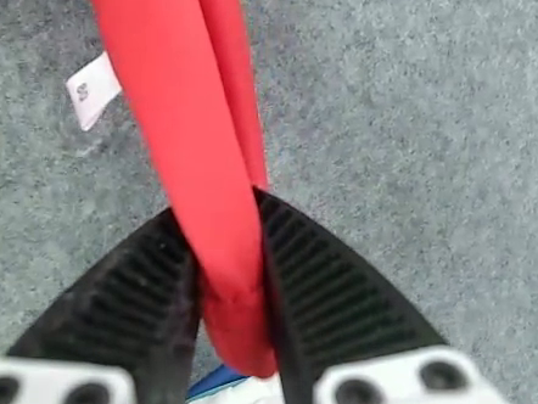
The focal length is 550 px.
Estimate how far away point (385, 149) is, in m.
0.316
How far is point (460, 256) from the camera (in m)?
0.356
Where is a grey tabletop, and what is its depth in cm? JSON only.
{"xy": [441, 83], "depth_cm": 32.2}
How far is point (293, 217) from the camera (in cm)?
12.3
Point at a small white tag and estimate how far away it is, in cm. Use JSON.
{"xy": [91, 90], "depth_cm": 24.9}
